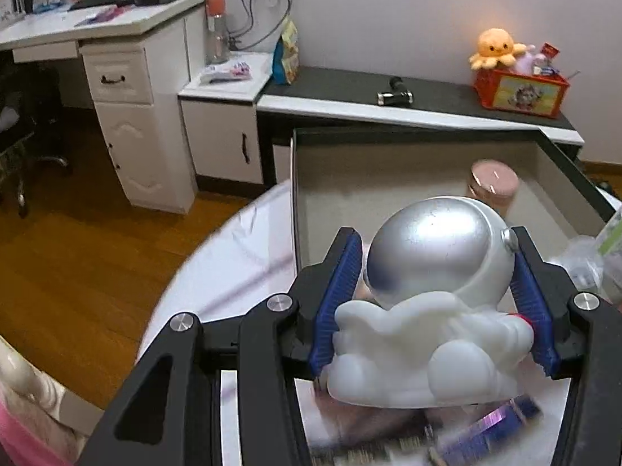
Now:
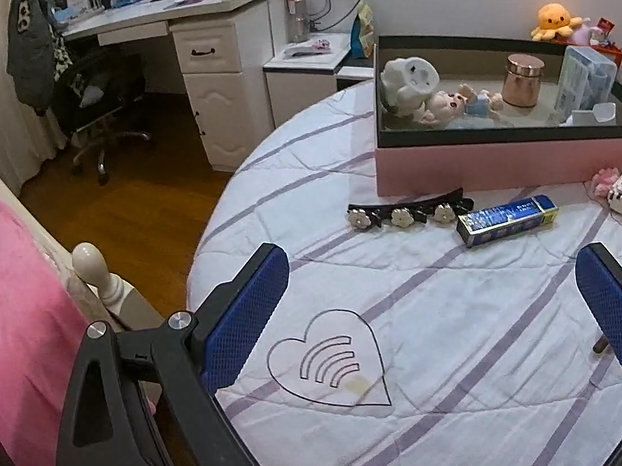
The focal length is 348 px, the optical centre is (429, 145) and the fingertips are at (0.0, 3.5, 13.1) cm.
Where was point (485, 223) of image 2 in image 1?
[462, 455]
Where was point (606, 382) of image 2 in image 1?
out of view
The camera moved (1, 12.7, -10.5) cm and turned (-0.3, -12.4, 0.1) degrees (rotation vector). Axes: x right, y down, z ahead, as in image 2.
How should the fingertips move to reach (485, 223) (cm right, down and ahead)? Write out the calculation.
In image 1: (462, 455)
Lens distortion: too large to triangulate
Estimated depth ≈ 24.0 cm
Right of the camera ≈ 4.0 cm
Down from the camera ≈ 5.5 cm
Offset = (right, down, depth) - fingertips = (4.0, 5.5, 24.0) - (0.0, 3.5, 13.1) = (4.0, 2.0, 10.9) cm
Between the fingers? no
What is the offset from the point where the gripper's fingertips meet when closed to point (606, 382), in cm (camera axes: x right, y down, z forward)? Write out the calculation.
In image 1: out of view, so can't triangulate
Estimated depth ≈ 14.5 cm
Right of the camera ≈ 10.1 cm
Down from the camera ≈ 13.6 cm
Offset = (right, down, depth) - fingertips = (10.1, 13.6, 14.5) - (0.0, 3.5, 13.1) = (10.1, 10.1, 1.4) cm
Between the fingers? no
